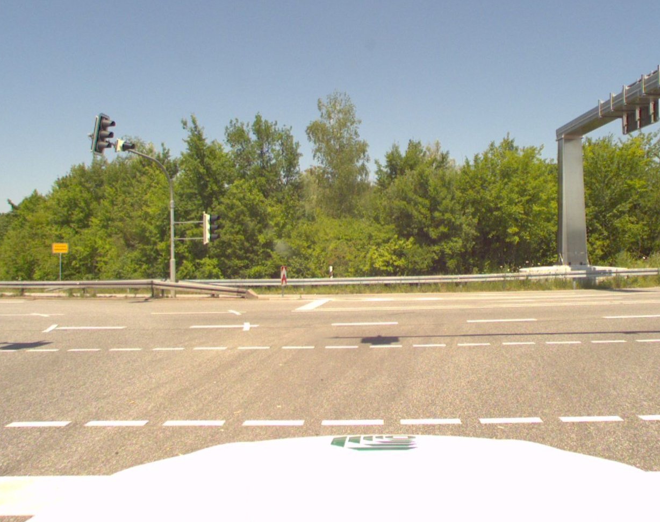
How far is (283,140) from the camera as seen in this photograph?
35.8 metres

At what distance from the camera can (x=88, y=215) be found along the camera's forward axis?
4186 cm

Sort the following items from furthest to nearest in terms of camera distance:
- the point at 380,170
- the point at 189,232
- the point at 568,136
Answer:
the point at 380,170 → the point at 189,232 → the point at 568,136

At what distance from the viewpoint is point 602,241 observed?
29.9 meters

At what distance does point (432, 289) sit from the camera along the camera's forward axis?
24.5m

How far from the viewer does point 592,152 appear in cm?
3139

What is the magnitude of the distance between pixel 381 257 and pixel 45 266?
88.0 feet

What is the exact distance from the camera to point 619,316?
10.9 meters

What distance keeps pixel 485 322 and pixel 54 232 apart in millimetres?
39135

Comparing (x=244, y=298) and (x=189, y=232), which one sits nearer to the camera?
(x=244, y=298)

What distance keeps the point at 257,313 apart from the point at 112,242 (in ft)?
90.4

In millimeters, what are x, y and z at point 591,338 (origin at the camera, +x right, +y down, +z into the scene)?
(4246, 1224, 8187)

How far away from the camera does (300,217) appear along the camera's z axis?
107ft

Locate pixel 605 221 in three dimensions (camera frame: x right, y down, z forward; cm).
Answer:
(1692, -238, 3058)

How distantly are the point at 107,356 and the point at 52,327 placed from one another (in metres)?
5.04

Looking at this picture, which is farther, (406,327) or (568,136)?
(568,136)

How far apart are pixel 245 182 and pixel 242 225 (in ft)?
10.2

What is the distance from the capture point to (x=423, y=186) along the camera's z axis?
26729mm

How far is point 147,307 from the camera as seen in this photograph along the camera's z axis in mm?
18776

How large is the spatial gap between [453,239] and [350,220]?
8.15 m

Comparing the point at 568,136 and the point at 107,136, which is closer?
the point at 107,136

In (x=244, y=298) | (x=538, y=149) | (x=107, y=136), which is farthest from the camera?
(x=538, y=149)

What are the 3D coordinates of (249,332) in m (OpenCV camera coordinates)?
(-1.53, 1.36, 10.37)
